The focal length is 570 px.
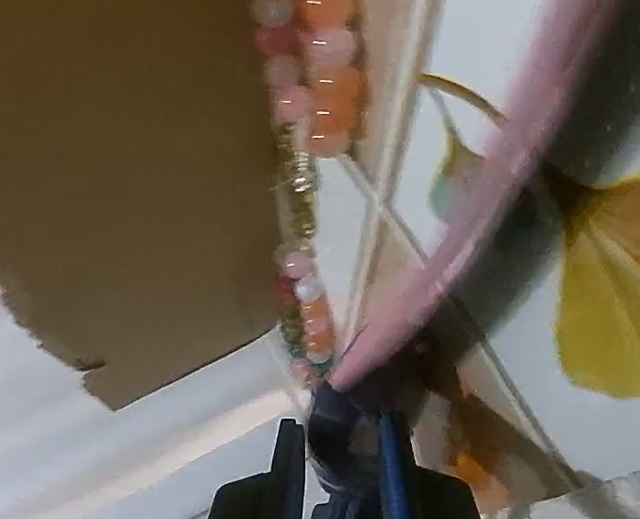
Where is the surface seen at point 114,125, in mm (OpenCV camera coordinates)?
(-64, -42, 165)

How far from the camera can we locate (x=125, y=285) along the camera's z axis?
0.232 meters

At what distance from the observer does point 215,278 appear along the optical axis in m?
0.270

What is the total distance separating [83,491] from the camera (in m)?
1.326

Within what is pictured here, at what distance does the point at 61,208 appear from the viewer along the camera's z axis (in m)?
0.178

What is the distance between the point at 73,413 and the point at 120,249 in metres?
1.426

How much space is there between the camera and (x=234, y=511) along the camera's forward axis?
0.285ft

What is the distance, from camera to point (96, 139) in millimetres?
165

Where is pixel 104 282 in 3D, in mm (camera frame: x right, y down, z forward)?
(-89, 9, 222)

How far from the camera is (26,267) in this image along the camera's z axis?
0.187m

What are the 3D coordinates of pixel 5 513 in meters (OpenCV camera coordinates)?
(-0.886, 0.690, 1.289)

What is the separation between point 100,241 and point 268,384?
51.70 inches

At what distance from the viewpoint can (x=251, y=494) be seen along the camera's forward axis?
0.092 metres

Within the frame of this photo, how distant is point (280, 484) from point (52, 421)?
1.570 metres

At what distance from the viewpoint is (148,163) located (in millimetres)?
186
